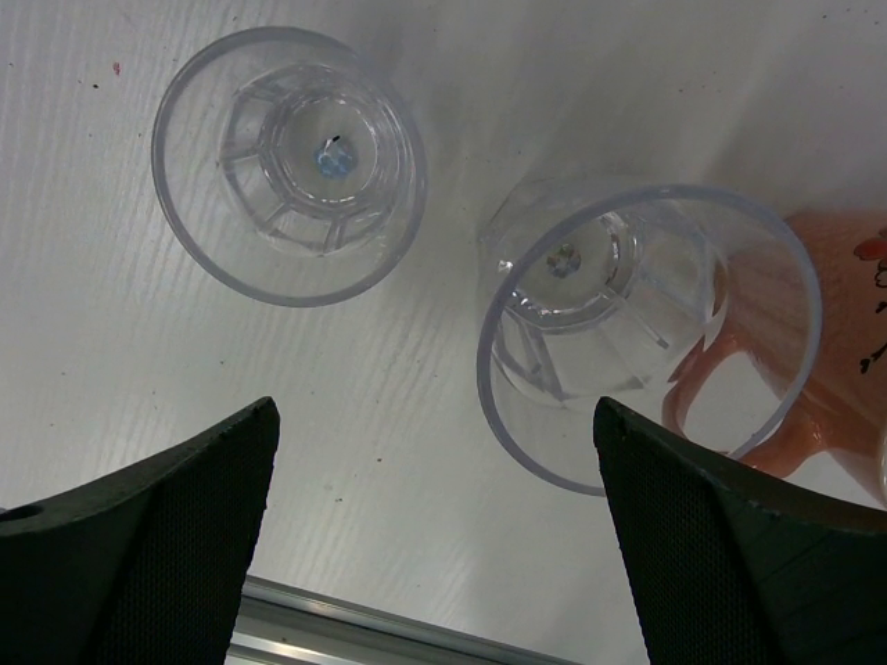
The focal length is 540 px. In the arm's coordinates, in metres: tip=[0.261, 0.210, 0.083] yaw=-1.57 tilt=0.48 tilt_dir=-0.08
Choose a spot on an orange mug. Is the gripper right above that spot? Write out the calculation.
Orange mug: at (836, 416)
Going straight down, the gripper lands at: (428, 315)
Error right in the image ≈ 0.105 m
Error up in the image ≈ 0.001 m
Image right, in the arm's axes = (cos(yaw), sin(yaw)) = (cos(-1.57), sin(-1.57)) = (0.001, -1.000)
Image up, in the arm's axes = (-sin(yaw), cos(yaw)) = (1.000, 0.001)
Move = error right · image right + error up · image up = 0.105 · (0.001, -1.000) + 0.001 · (1.000, 0.001) = (0.001, -0.105) m
Goal = tip + move = (0.261, 0.210) + (0.001, -0.105) = (0.262, 0.105) m
Length of the move = √(0.001² + (-0.105)²) = 0.105 m
Lined up (within 0.02 m)? 0.105 ≥ 0.02, so no
